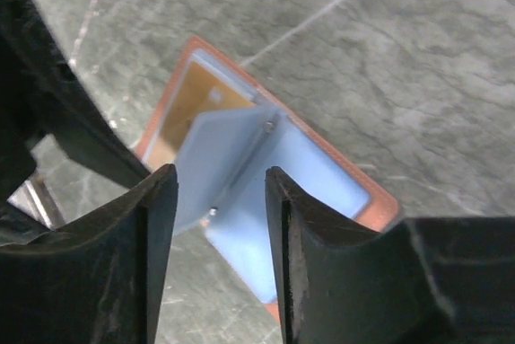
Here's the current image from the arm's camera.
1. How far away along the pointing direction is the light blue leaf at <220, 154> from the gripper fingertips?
~2.7 cm
